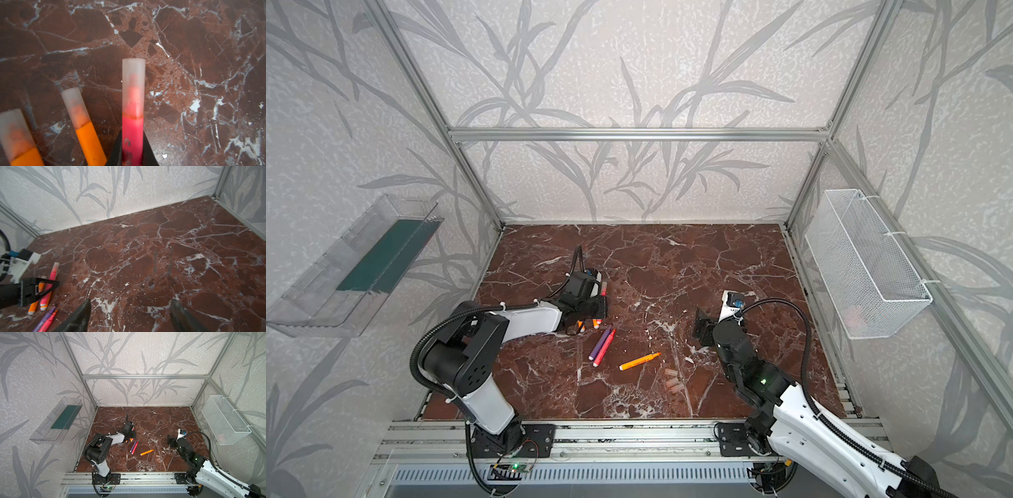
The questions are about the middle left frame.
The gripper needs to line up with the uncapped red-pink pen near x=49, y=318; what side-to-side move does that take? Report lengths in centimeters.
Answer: left by 23.1 cm
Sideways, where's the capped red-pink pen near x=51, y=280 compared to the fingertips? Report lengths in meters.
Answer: left by 0.260 m
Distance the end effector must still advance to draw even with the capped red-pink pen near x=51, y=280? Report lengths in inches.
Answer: around 7.0 in
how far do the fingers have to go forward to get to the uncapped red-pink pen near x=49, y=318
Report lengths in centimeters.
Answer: around 9.9 cm
